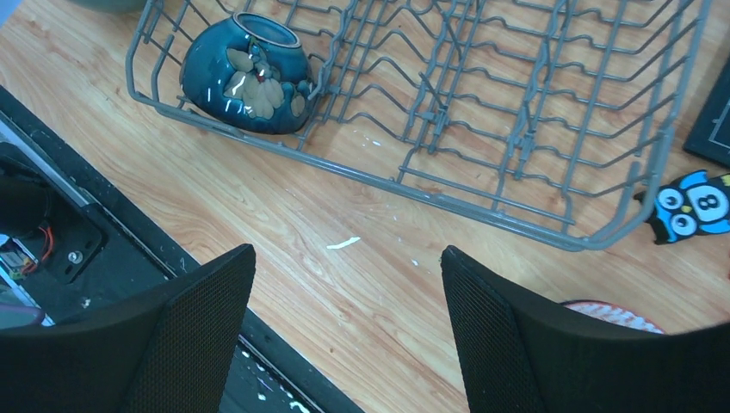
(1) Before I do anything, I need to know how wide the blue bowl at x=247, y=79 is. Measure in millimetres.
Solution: 104 millimetres.
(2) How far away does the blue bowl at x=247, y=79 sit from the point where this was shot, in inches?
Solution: 11.6 inches.
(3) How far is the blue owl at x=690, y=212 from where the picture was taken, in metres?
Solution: 0.306 metres.
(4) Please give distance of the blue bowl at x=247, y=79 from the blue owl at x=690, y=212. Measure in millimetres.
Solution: 380 millimetres.
